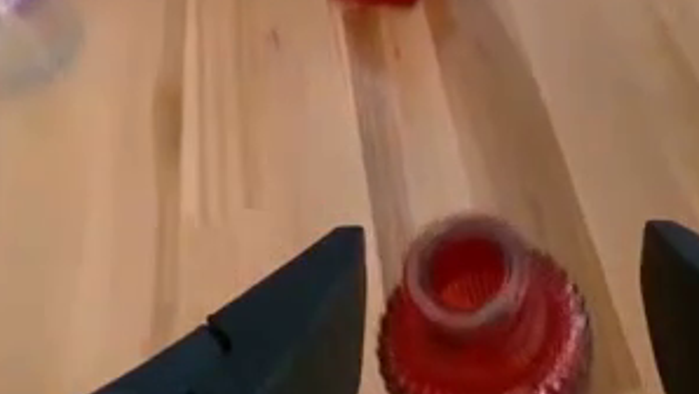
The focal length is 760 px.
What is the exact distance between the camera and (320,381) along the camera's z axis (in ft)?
0.267

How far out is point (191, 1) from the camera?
44.4 centimetres

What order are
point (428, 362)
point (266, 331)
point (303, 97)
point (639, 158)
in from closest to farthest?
point (266, 331) → point (428, 362) → point (639, 158) → point (303, 97)

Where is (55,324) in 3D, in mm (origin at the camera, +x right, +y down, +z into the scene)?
(-125, 54, 348)

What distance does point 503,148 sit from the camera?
1.117ft

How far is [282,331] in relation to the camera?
0.075 m

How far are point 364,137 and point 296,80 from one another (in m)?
0.054

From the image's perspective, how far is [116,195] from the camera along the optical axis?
1.243 feet

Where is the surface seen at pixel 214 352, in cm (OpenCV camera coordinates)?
(-1.2, 1.4, 7.2)

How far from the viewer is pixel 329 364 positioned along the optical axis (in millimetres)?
84

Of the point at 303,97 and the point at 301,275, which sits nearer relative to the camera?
the point at 301,275

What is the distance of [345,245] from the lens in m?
0.100

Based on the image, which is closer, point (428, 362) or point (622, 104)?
point (428, 362)

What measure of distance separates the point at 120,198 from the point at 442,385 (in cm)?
23.4

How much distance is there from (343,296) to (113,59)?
376 millimetres

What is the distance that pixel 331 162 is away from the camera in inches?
14.14

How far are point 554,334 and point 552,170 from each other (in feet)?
0.514

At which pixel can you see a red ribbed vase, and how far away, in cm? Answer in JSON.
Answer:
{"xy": [477, 341], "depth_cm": 17.9}
